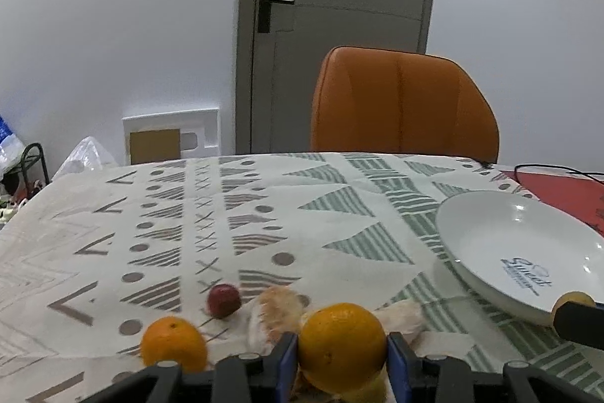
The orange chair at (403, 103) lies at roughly 32 in from the camera.
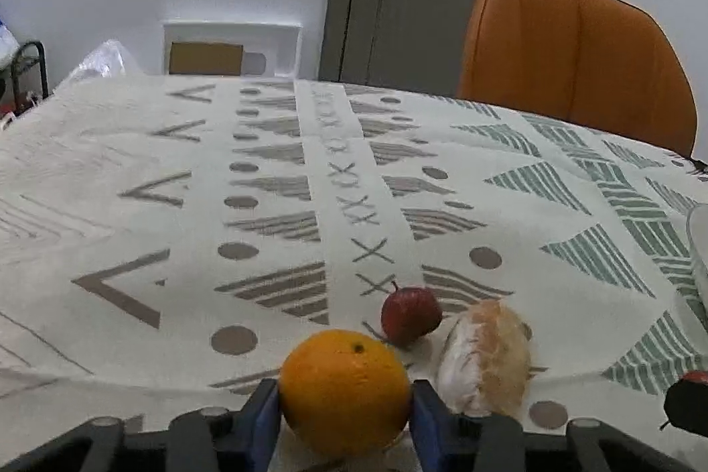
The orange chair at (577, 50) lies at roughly 28 in from the camera.
